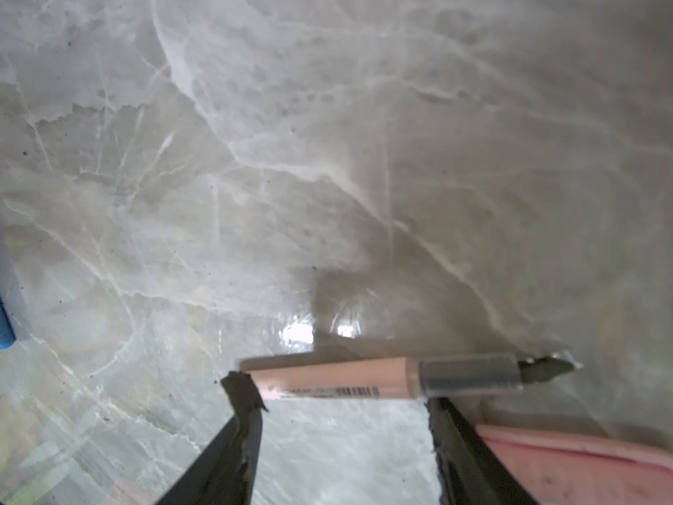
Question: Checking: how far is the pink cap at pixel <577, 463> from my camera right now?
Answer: The depth is 3.0 inches.

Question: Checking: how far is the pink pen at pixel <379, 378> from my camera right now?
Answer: The pink pen at pixel <379, 378> sits about 3.6 inches away.

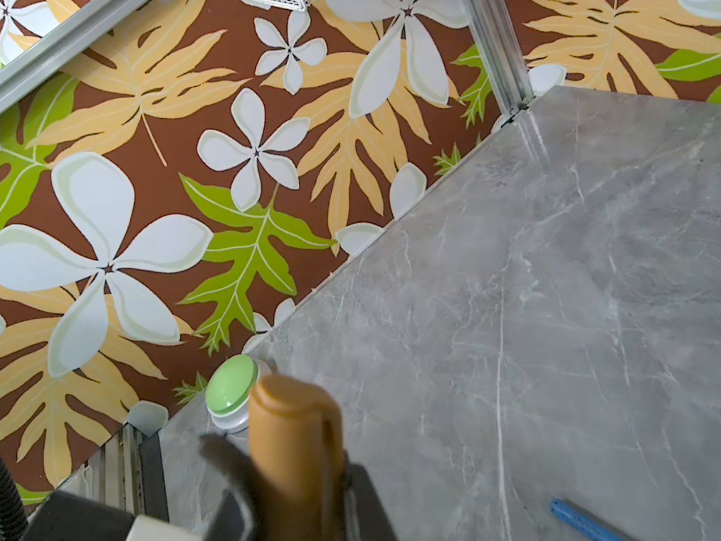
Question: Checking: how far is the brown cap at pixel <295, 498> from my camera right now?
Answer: The depth is 3.3 inches.

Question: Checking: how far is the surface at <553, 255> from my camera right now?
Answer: The surface at <553, 255> sits about 20.2 inches away.

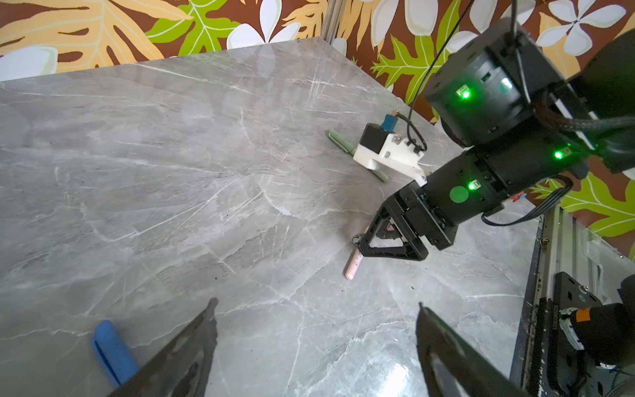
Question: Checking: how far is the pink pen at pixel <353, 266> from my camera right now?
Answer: The depth is 11.4 inches.

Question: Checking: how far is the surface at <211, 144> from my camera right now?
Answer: The surface at <211, 144> sits about 13.4 inches away.

